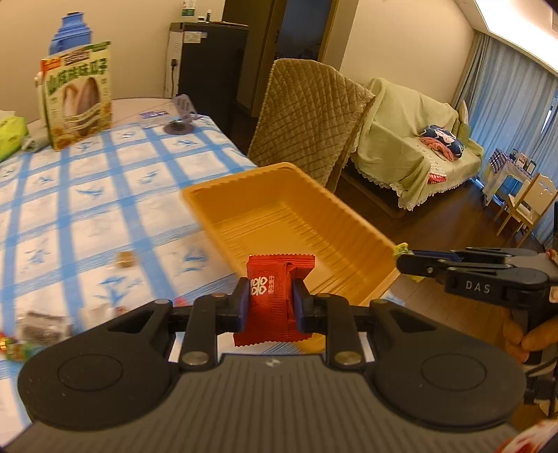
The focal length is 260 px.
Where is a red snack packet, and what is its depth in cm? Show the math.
Pixel: (276, 296)
Edge pixels: (272, 341), (276, 254)
Size in the image = sqrt((276 - 272)^2 + (341 - 254)^2) = 87 px
Real size: about 4.5 cm
Depth = focal length * real size / size in the image = 260 * 4.5 / 87 = 13.4 cm
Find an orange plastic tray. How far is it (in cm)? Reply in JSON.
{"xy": [223, 195], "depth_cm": 39.2}
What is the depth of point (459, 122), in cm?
297.6
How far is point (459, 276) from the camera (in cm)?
15.2
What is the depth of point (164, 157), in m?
0.53
